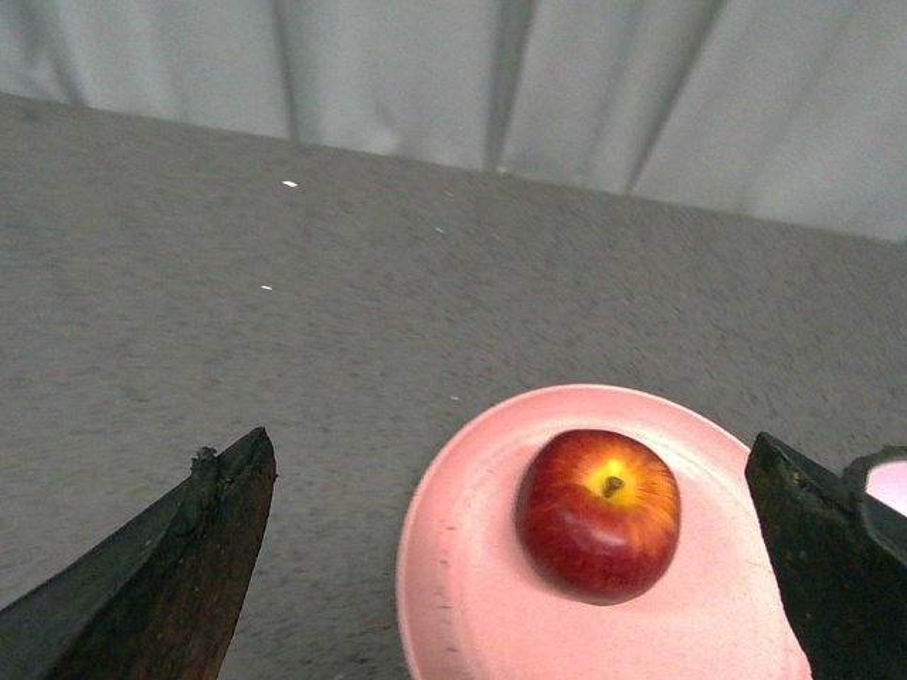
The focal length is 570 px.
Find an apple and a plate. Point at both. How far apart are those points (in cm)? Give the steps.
Apple: pixel (597, 516), depth ≈ 24.5 cm
Plate: pixel (479, 619), depth ≈ 27.6 cm
Offset in the image plane ≈ 7.8 cm
Depth offset = 27.6 − 24.5 = 3.1 cm
Straight-line distance = √(offset in the image plane² + depth offset²) = √(7.8² + 3.1²) = 8.4 cm
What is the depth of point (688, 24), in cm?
42.3
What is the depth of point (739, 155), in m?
0.485
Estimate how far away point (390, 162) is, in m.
0.538
